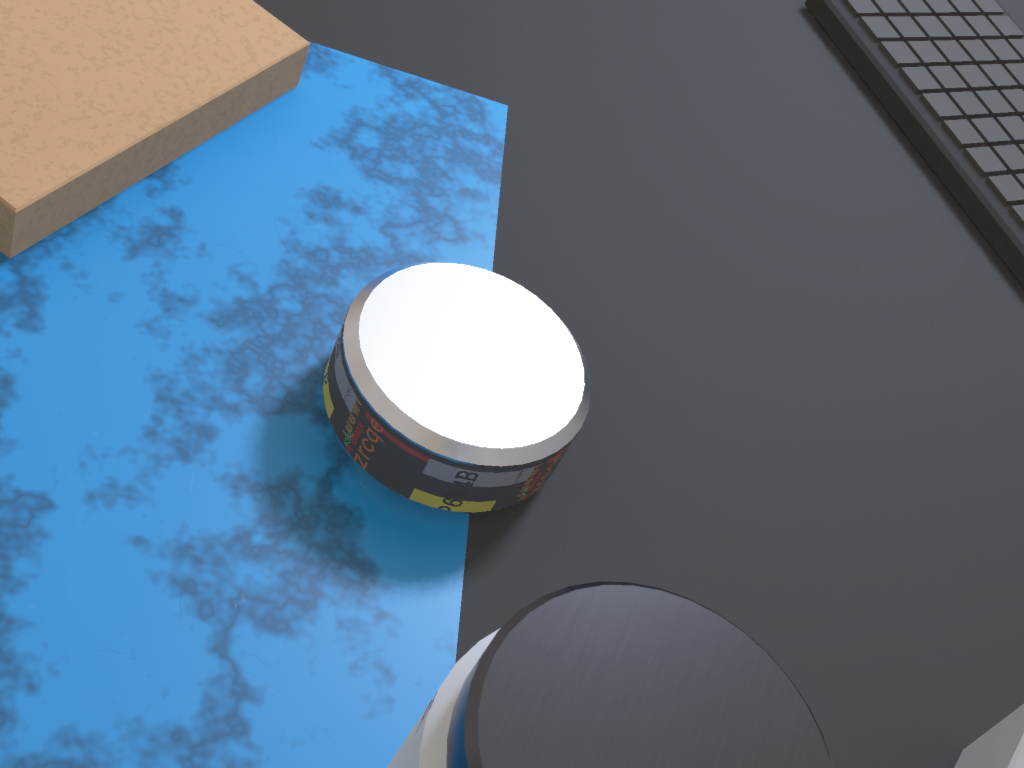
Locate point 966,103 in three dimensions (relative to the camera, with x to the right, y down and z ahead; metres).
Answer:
(0.225, -0.139, 0.710)

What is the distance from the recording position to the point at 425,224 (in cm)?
54.7

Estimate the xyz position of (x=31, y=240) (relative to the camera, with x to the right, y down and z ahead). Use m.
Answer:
(-0.158, -0.047, 0.472)

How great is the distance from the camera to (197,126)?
1.704 feet

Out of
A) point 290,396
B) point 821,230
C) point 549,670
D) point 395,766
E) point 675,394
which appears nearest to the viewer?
point 549,670

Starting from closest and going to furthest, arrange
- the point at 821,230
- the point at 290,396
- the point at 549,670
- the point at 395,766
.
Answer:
the point at 549,670
the point at 395,766
the point at 290,396
the point at 821,230

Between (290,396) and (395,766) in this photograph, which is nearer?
(395,766)

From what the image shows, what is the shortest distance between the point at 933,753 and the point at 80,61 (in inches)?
14.76

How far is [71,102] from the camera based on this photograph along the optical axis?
0.490 metres

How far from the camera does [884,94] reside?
2.329 feet

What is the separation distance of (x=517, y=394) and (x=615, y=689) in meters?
0.189

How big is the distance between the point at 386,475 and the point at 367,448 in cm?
1.1

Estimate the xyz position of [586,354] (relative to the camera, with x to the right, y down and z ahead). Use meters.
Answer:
(0.028, -0.011, 0.533)

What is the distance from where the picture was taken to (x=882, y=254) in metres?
0.637

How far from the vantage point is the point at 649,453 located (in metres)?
0.513

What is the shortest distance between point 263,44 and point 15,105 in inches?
4.03

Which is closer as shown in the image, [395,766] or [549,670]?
[549,670]

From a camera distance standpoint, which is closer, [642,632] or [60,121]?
[642,632]

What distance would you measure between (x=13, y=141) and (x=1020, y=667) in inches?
15.37

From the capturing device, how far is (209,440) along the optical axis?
45.1 cm

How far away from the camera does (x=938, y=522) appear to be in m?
0.542

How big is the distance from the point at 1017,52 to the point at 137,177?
1.603 ft

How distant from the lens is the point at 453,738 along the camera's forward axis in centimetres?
27.1
